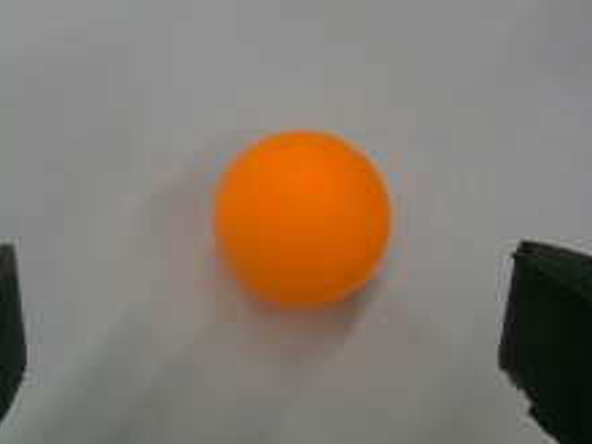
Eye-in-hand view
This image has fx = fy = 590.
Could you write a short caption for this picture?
A bright orange ball sits between two dark gripper fingers.

Which is at a greater distance from the camera, point <380, 353> or the loose orange ball at pixel <300, 219>?
point <380, 353>

Work out how far point <106, 122> is from the loose orange ball at pixel <300, 219>. (Unit: m) Leave out the unit.
0.075

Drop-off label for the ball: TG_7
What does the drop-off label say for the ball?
TG_7

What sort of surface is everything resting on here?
It's a plain, pale grey or whitish surface with soft shadows on it.

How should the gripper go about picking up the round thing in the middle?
Close in gently from both sides, since it could roll away or get squashed.

